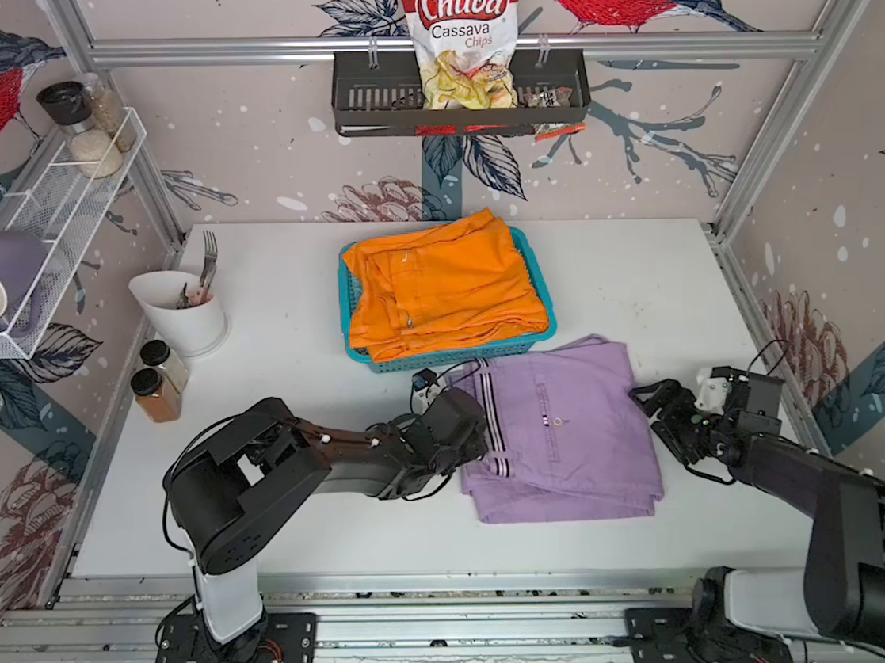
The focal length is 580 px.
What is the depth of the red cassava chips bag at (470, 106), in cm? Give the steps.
Opposite edges: (425, 111), (516, 102)
Physical size ≈ 14.2 cm
Size in pixels = √((516 - 425)² + (111 - 102)²) = 91 px
Depth = focal length · physical size / size in pixels = 580 · 14.2 / 91 = 90.5 cm
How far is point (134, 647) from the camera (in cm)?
75.9
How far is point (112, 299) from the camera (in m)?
1.052
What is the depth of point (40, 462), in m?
0.862
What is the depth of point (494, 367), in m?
0.990
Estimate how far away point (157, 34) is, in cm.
93.6
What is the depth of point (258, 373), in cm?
101.7
